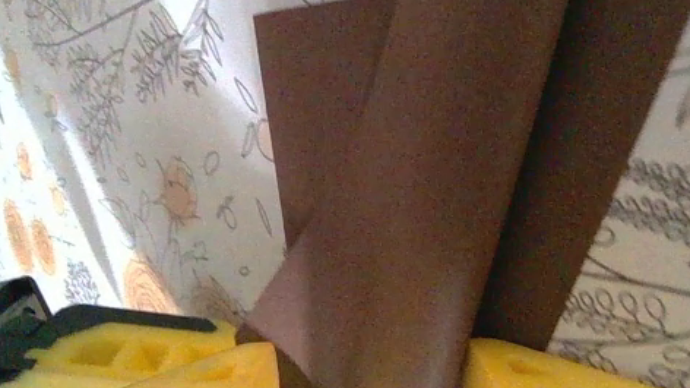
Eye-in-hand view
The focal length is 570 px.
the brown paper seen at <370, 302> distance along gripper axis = 0.6 centimeters
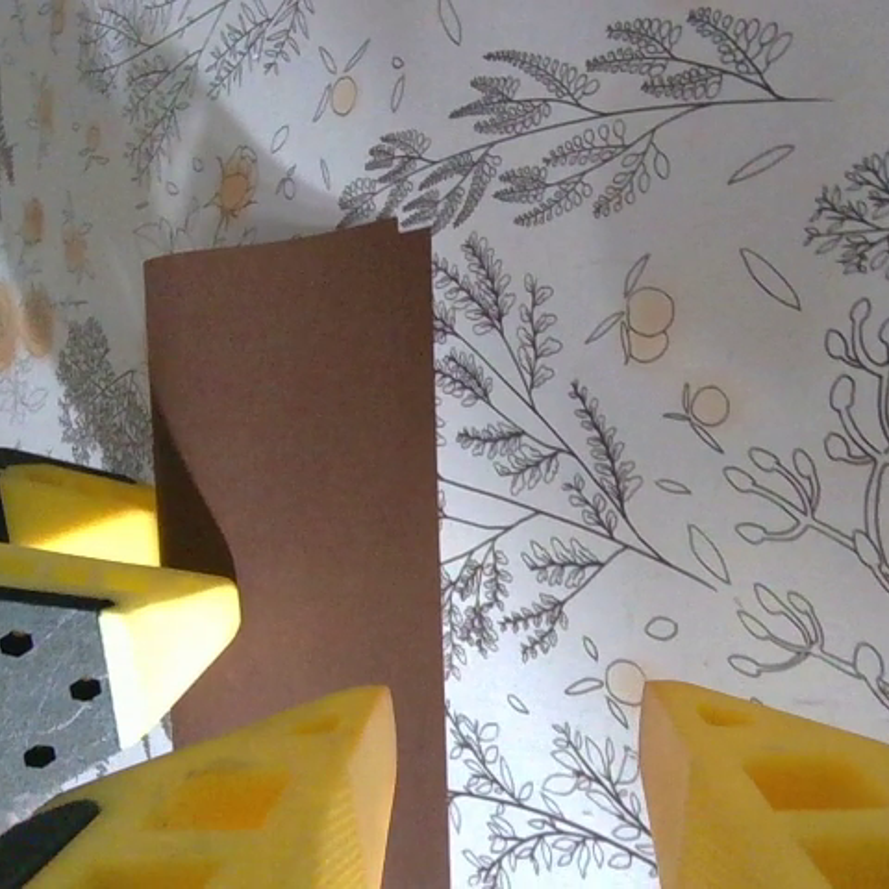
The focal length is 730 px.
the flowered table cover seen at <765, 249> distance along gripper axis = 5.0 centimeters
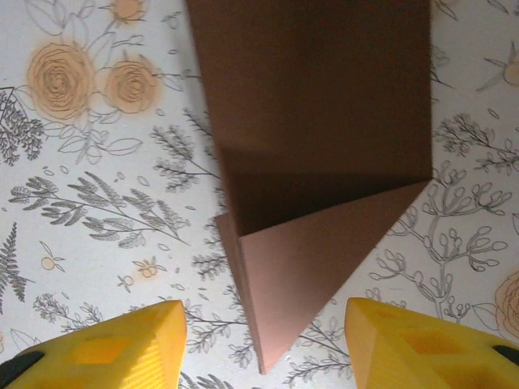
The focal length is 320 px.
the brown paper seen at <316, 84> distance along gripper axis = 6.3 centimeters
